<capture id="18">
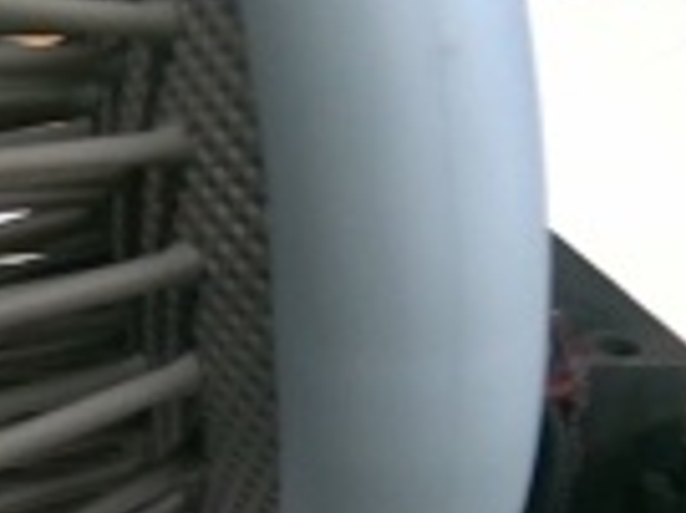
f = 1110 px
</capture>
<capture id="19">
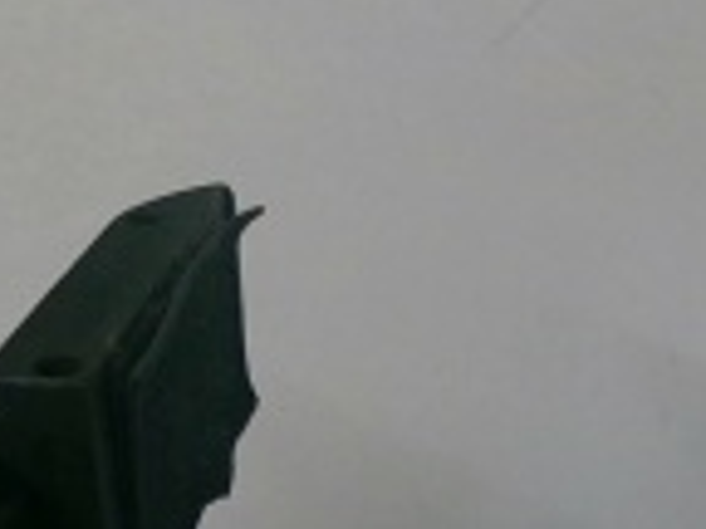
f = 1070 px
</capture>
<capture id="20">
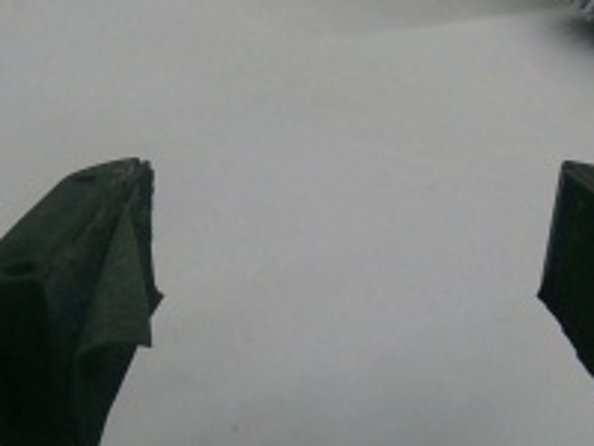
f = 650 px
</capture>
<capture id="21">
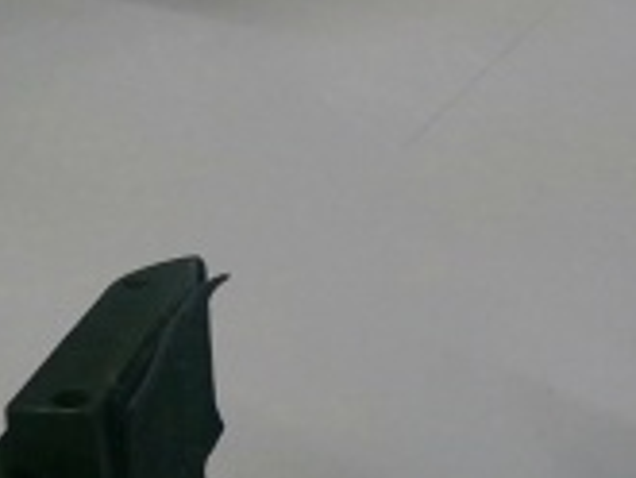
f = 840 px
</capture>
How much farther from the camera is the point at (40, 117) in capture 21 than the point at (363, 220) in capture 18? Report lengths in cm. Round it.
22 centimetres
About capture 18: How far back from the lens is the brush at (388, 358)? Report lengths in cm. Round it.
Approximately 7 centimetres
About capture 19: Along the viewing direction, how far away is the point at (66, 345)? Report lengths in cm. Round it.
Approximately 8 centimetres
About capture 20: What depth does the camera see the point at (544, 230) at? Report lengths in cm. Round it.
Approximately 20 centimetres
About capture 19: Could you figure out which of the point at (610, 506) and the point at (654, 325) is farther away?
The point at (654, 325)
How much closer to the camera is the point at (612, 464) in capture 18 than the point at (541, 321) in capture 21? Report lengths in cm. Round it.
8 centimetres
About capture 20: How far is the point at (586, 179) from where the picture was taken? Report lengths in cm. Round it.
Approximately 10 centimetres
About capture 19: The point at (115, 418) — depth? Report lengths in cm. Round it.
Approximately 7 centimetres
